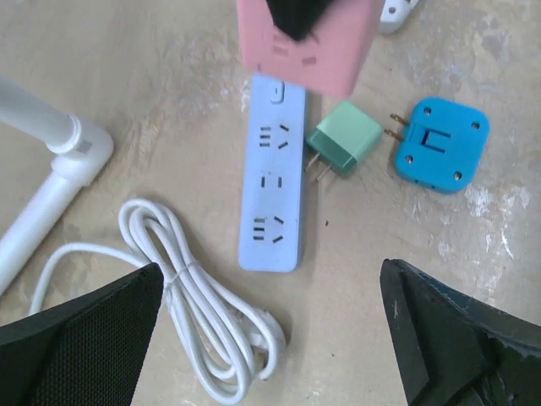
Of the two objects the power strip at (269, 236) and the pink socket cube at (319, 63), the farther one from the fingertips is the power strip.
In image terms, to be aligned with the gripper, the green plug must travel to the left.
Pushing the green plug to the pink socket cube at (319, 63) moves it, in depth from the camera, closer
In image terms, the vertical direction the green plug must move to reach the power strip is down.
